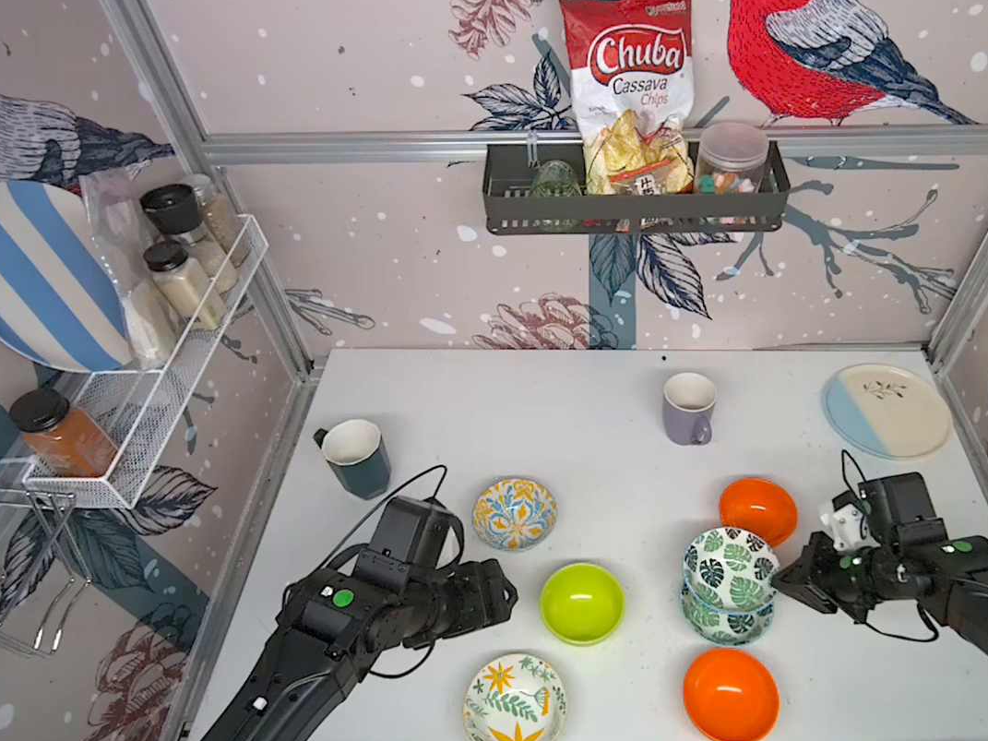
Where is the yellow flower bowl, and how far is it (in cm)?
(516, 707), 82.9 cm
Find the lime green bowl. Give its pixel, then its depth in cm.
(582, 605), 90.3 cm
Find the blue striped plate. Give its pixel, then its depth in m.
(30, 263), 0.675 m
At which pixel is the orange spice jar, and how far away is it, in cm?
(65, 439), 62.3 cm
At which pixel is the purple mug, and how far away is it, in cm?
(690, 397), 110.1 cm
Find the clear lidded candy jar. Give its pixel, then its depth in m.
(733, 154), 0.830 m
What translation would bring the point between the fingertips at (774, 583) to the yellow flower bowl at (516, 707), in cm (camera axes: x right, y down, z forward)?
-32.1, 15.1, -0.7
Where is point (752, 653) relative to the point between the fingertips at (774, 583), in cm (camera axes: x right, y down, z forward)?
-2.2, 9.6, 2.3
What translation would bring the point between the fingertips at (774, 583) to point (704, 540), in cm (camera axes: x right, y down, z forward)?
-8.0, -4.6, 4.4
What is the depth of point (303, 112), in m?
0.925
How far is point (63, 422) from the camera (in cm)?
61.7
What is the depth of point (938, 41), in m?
0.875
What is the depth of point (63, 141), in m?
0.738
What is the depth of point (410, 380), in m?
1.204
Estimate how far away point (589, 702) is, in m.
0.850
